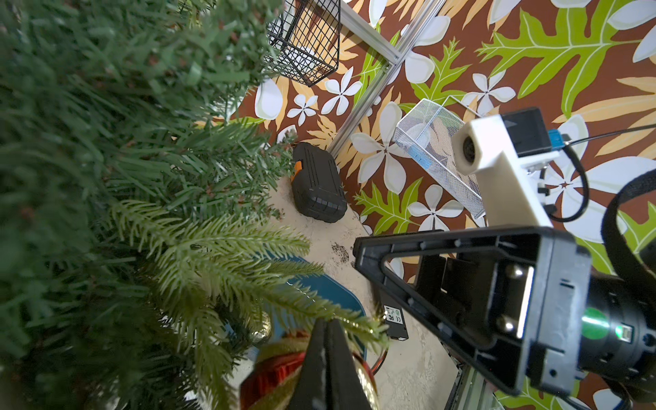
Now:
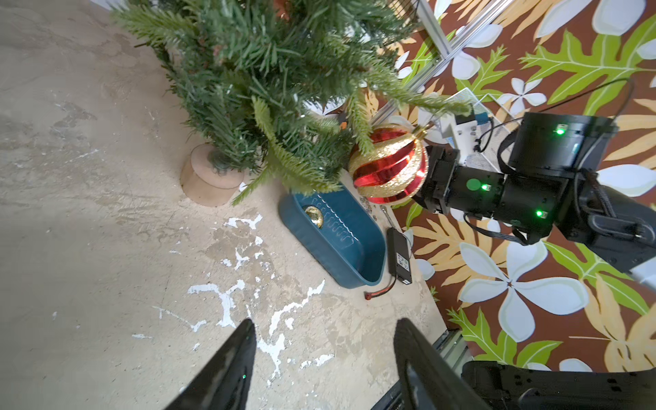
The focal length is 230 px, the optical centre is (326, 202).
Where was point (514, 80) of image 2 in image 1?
[475, 76]
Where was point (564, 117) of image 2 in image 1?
moved
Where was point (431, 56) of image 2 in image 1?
[380, 64]
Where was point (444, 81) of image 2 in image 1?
[400, 87]
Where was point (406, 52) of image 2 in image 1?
[350, 69]
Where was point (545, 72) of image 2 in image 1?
[507, 62]
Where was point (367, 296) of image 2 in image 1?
hidden
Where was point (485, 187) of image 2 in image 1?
moved
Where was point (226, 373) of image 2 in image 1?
on the gripper
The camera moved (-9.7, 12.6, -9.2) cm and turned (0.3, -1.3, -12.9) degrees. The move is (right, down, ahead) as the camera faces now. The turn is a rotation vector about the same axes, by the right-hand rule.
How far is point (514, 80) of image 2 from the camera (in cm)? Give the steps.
In image 1: (475, 76)
Lens distortion: small, but non-square pixels can throw off triangulation
Estimated depth: about 64.5 cm
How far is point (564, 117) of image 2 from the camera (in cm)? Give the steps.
In image 1: it moved, so can't triangulate
Estimated depth: about 22.7 cm
